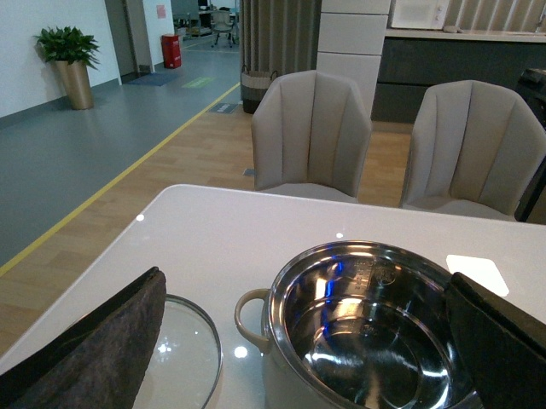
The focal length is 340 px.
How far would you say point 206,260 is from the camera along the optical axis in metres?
0.649

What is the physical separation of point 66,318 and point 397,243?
0.613 meters

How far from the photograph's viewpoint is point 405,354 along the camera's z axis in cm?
42.0

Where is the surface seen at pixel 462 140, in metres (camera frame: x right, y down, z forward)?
(0.730, -0.265, 1.292)

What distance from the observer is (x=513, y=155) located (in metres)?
1.231

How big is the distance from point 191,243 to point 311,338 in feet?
1.159

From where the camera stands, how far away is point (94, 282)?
59.2 centimetres

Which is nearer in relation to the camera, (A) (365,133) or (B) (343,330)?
(B) (343,330)

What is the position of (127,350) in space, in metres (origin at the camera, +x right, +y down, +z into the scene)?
(-0.034, 0.033, 0.079)

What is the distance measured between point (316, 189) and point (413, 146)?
16.91 inches

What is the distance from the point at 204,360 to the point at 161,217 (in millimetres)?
394

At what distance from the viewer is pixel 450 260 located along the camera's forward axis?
0.657 meters

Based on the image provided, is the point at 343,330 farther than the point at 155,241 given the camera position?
No

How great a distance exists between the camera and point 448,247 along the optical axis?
0.690 meters

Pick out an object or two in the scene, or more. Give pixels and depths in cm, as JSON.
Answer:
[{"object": "lid", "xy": [184, 357], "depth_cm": 46.3}]

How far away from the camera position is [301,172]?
59.86 inches

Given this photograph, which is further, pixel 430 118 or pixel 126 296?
pixel 430 118

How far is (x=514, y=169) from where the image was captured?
4.084 feet
